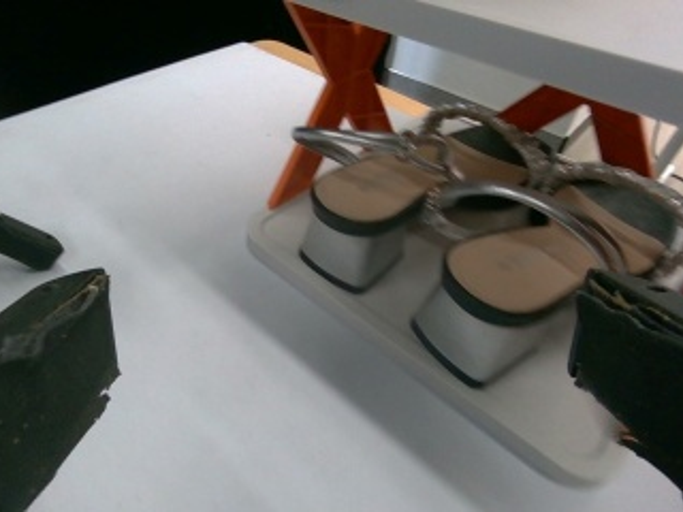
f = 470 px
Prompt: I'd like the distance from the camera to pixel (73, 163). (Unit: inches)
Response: 14in

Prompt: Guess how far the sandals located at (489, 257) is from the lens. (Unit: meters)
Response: 0.23m

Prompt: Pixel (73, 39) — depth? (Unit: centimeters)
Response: 98cm

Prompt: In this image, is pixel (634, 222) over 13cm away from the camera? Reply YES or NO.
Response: YES

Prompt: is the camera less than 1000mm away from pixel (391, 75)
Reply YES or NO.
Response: NO

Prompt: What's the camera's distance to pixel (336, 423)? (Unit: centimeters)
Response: 23cm

